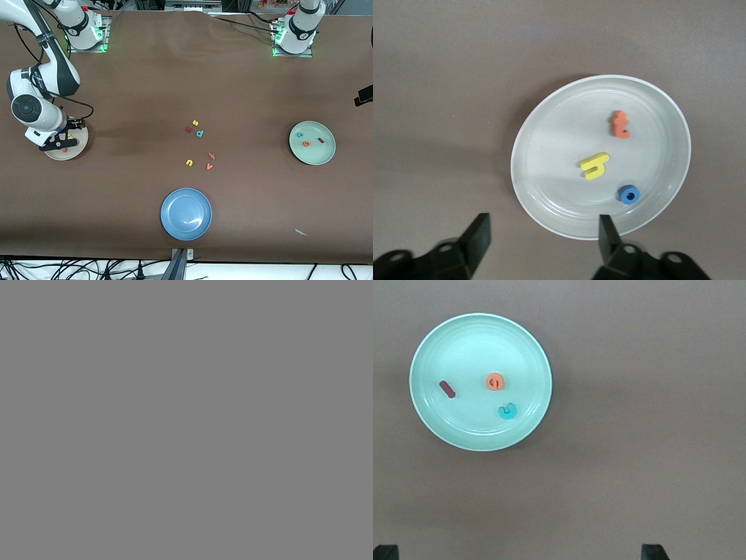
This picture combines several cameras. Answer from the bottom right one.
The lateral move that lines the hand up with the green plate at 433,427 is fifteen centimetres left.
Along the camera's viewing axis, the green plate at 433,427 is fifty-nine centimetres out.
